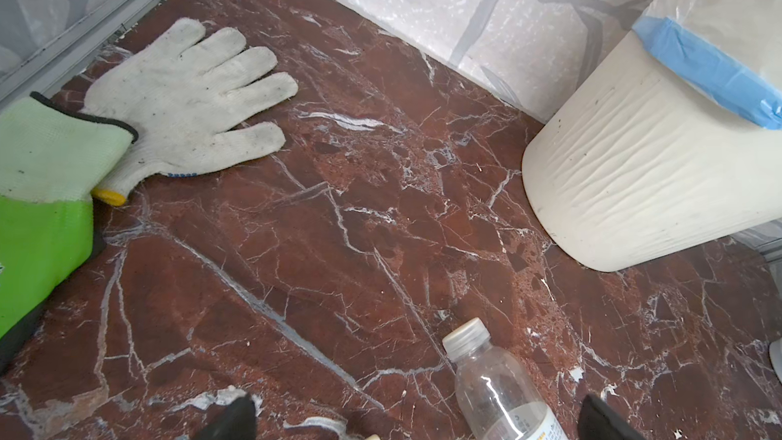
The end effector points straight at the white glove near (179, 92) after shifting 21 cm left and 5 cm up.
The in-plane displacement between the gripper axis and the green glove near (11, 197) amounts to 26 cm left and 0 cm up.
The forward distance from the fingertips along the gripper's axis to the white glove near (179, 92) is 27 cm.
